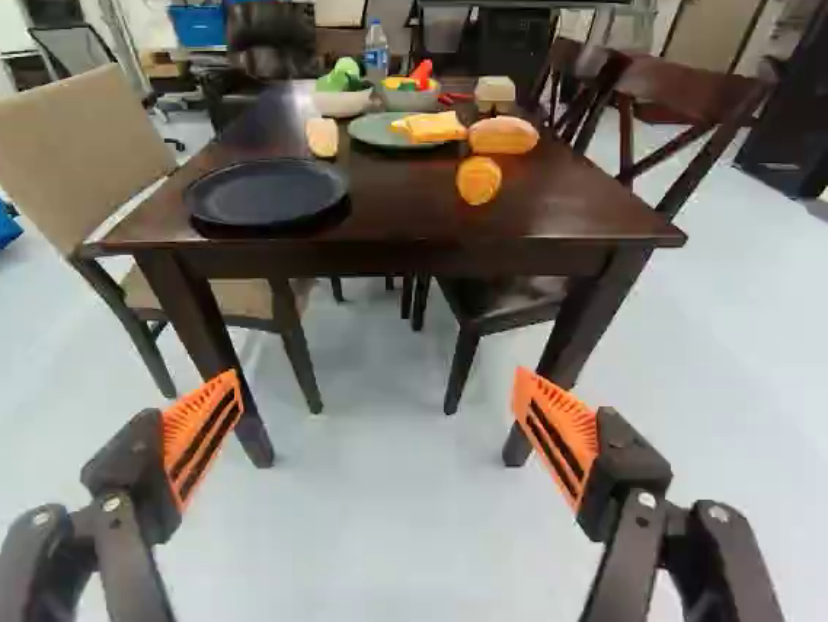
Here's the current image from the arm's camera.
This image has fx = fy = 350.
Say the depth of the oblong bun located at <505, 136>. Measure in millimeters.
669 millimeters
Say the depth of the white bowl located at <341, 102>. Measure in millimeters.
848 millimeters
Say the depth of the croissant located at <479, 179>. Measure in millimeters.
514 millimeters
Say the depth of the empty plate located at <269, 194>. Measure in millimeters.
544 millimeters
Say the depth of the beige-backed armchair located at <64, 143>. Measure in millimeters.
695 millimeters
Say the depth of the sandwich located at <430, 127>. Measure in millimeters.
709 millimeters
